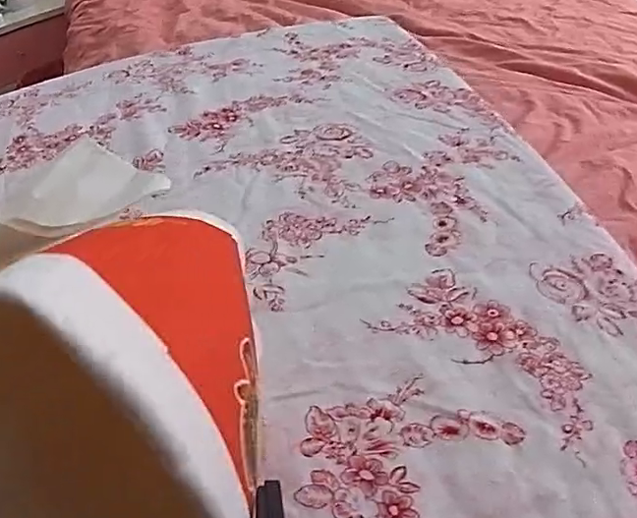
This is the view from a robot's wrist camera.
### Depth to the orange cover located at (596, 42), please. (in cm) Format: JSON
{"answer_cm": 107.9}

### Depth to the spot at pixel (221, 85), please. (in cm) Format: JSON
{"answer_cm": 32.9}

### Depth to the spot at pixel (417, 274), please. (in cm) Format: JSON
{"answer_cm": 20.1}

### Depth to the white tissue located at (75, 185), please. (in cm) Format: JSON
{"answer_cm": 17.3}

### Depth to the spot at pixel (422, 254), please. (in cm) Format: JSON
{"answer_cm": 20.9}

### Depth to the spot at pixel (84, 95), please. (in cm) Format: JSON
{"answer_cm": 34.3}

